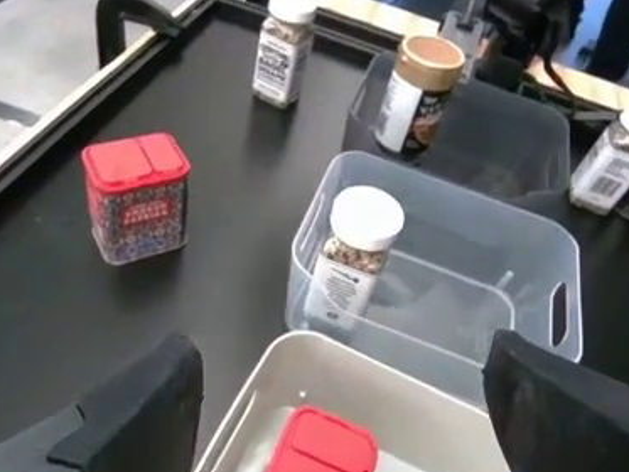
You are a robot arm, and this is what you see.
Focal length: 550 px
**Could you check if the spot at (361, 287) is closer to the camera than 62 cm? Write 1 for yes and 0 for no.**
1

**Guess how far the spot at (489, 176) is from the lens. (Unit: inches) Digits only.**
22.9

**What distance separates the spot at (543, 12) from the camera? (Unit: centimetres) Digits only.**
58.5

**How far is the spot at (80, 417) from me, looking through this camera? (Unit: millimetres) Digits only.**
67

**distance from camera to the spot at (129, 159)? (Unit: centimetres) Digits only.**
37.4

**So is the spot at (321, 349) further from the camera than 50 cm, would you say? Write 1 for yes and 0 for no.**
0

